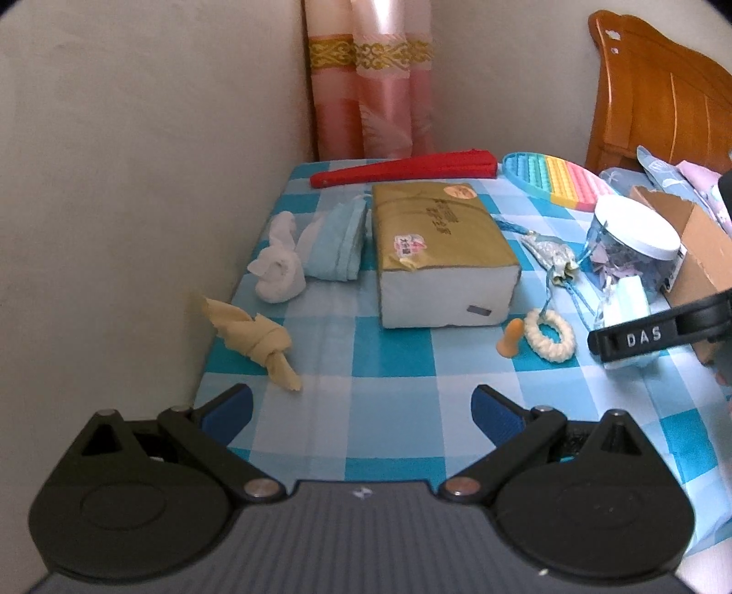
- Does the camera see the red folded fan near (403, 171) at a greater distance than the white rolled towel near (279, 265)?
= yes
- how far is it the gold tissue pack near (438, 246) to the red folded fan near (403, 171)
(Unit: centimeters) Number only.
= 27.5
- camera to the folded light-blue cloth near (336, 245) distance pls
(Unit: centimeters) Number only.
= 28.7
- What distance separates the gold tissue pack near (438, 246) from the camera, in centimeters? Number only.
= 22.1
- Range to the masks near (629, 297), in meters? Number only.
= 0.209
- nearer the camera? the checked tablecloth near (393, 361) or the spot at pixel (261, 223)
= checked tablecloth near (393, 361)
